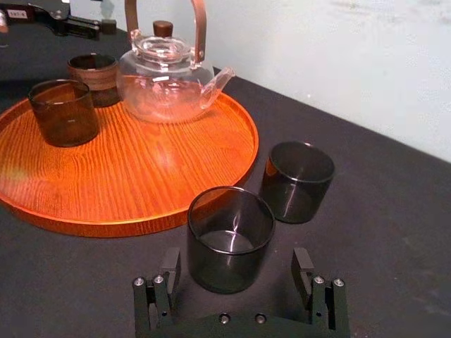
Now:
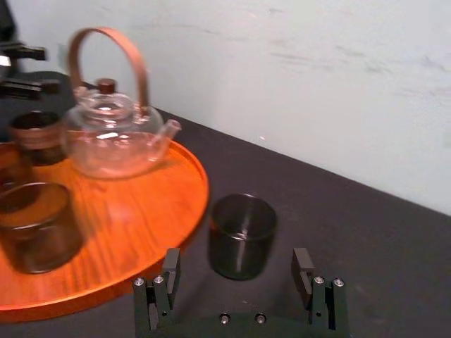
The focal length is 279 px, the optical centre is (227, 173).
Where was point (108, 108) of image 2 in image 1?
[163, 51]
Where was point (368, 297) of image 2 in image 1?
[415, 250]
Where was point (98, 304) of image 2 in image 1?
[159, 229]
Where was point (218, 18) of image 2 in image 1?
out of view
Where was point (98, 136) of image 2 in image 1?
[151, 79]
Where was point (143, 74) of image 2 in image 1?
[202, 15]
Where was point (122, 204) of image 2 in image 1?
[174, 147]
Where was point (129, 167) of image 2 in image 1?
[180, 113]
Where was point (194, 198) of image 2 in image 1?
[242, 147]
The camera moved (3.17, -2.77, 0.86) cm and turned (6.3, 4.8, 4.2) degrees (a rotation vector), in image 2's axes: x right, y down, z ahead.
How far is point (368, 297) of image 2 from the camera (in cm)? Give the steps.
Match in image 1: (415, 250)
Lens distortion: small
With the camera's turn undone = (415, 250) rotated by (-6.3, -4.8, -4.2) degrees = (394, 266)
Shift in y = 266 - 297 = -31 px
Pixels from centre = 266 - 173 = 93 px
Depth = (focal length * move down - pixels from centre * move ahead) / shift = (279 * (-2.77) - 93 * 0.86) / (-31) = (-772.83 - 79.98) / (-31) = -852.81 / (-31) = 27.5 cm
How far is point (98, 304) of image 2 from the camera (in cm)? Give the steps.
Match in image 1: (159, 229)
Lens distortion: small
With the camera's turn undone = (159, 229) rotated by (-6.3, -4.8, -4.2) degrees = (137, 270)
Shift in x = 137 - 98 = 39 px
Pixels from centre = 137 - 227 = -90 px
Depth = (focal length * move right - pixels from centre * move ahead) / shift = (279 * 3.17 - (-90) * 0.86) / 39 = (884.43 - (-77.4)) / 39 = 961.83 / 39 = 24.7 cm
